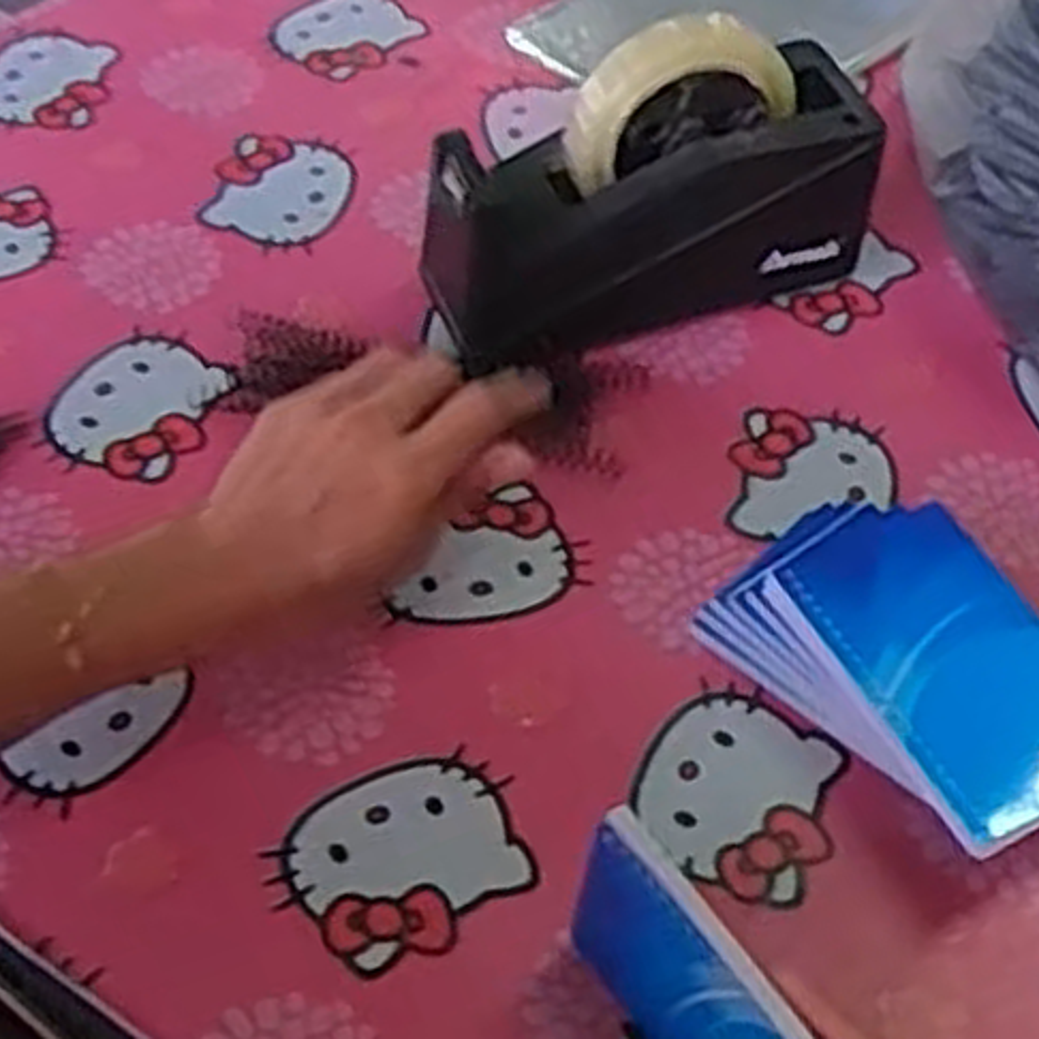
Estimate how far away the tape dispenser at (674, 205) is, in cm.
70.3
